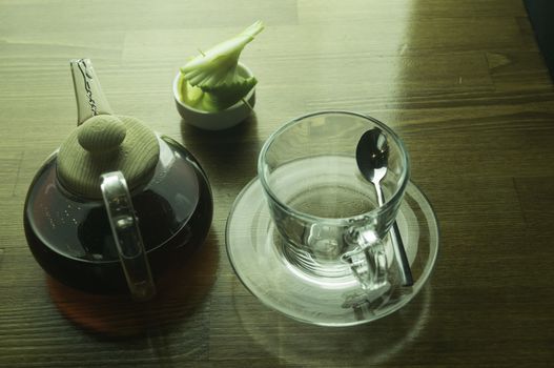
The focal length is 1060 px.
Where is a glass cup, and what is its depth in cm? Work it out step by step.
Position in the image: (331, 200)
Opposite edges: (308, 116), (363, 288)
Size in the image = √((363 - 308)² + (288 - 116)²) = 181 px
Real size ≈ 12.4 cm
Distance = focal length · real size / size in the image = 1060 · 12.4 / 181 = 72.6 cm
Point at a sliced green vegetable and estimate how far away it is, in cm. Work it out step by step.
Position in the image: (219, 74)
Opposite edges: (192, 105), (261, 22)
Size in the image = √((261 - 192)² + (105 - 22)²) = 108 px
Real size ≈ 7.9 cm
Distance = focal length · real size / size in the image = 1060 · 7.9 / 108 = 77.5 cm
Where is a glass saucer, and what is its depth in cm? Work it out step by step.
Position in the image: (325, 293)
Opposite edges: (230, 260), (432, 268)
Size in the image = √((432 - 230)² + (268 - 260)²) = 202 px
Real size ≈ 13.7 cm
Distance = focal length · real size / size in the image = 1060 · 13.7 / 202 = 71.9 cm
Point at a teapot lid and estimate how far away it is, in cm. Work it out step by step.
Position in the image: (106, 154)
Opposite edges: (57, 169), (157, 138)
Size in the image = √((157 - 57)² + (169 - 138)²) = 105 px
Real size ≈ 6.6 cm
Distance = focal length · real size / size in the image = 1060 · 6.6 / 105 = 66.6 cm
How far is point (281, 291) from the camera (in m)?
0.706
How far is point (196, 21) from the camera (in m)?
0.918
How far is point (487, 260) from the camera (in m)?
0.731
